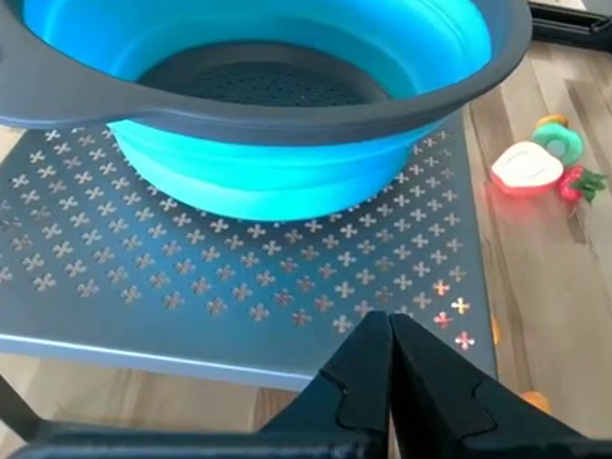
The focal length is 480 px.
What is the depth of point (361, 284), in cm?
20.6
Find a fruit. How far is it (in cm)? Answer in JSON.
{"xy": [528, 168], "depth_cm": 46.3}
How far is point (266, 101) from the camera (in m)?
0.259
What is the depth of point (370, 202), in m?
0.234
